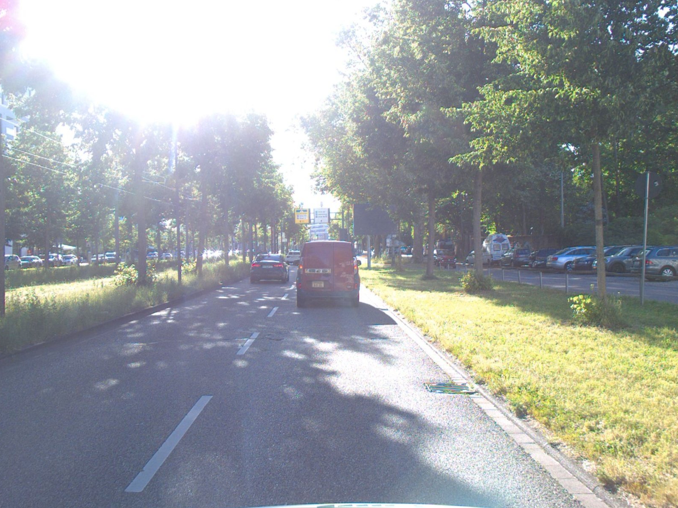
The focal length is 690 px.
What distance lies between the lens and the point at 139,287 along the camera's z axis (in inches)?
779

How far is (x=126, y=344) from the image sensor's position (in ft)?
38.2

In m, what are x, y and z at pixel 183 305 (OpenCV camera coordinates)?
(-4.42, 1.41, 19.48)

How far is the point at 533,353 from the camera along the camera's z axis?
30.5ft

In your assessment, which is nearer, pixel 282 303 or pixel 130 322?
pixel 130 322

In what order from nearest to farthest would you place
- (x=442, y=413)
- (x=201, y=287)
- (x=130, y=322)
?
(x=442, y=413)
(x=130, y=322)
(x=201, y=287)

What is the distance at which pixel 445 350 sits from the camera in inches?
412

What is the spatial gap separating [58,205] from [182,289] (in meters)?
24.7

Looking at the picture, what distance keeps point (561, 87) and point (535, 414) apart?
8.03 meters

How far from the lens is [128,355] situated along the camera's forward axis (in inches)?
408

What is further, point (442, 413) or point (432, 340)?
point (432, 340)

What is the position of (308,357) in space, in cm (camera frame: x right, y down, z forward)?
(-44, 144, 997)

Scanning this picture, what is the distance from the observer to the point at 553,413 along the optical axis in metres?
6.27

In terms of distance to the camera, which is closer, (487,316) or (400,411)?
(400,411)

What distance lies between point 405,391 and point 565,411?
6.42 ft

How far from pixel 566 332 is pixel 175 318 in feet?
29.1

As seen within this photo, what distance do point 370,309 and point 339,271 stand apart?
4.26 feet

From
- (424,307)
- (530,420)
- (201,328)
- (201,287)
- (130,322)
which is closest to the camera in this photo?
(530,420)

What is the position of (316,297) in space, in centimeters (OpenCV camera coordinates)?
(-59, 109, 1797)

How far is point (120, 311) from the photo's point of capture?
15.1 m

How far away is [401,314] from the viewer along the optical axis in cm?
1647

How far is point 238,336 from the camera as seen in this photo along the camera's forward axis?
41.2 ft

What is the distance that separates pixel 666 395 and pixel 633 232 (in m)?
49.7
